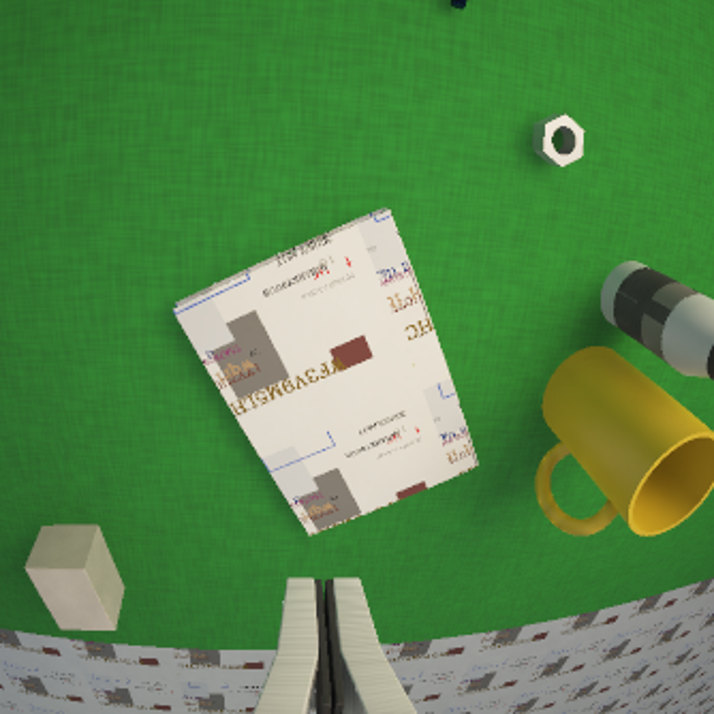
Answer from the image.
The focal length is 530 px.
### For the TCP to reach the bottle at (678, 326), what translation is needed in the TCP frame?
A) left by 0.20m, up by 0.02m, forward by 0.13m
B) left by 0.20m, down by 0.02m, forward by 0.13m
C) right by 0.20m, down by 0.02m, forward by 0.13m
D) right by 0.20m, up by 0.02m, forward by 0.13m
D)

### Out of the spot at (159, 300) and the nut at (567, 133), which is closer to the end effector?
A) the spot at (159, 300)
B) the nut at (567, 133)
A)

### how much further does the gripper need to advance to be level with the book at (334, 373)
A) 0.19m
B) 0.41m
A)

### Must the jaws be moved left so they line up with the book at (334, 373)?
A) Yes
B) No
B)

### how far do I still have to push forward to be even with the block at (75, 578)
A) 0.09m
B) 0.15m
B)

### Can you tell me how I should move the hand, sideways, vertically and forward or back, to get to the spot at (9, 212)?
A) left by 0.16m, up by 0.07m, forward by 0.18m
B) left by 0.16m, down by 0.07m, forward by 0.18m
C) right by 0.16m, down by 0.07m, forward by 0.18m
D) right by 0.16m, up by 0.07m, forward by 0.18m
A)

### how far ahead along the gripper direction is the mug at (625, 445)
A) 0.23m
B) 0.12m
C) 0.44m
B)

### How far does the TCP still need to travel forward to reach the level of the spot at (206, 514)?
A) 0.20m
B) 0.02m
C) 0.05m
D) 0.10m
A)

